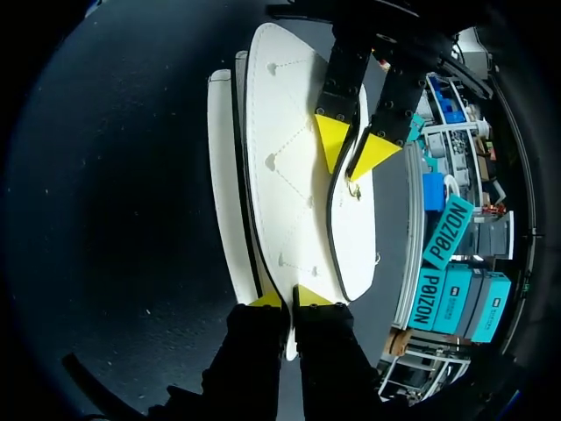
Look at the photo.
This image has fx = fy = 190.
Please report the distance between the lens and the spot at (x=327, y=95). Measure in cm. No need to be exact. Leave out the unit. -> 9
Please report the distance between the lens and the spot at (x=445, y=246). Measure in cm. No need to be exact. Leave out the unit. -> 63
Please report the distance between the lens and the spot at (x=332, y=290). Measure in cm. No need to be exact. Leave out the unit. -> 14
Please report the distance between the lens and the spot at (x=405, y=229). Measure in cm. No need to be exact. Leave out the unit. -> 41
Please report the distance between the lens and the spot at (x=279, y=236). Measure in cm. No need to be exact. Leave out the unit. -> 10
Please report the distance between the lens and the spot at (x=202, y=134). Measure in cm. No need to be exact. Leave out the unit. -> 10
